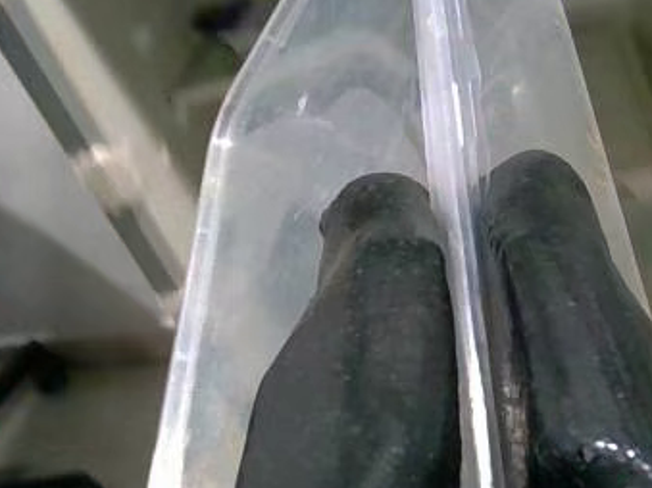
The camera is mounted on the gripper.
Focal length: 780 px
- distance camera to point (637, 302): 6.6 centimetres
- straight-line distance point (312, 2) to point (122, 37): 37.1 centimetres
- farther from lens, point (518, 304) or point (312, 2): point (312, 2)
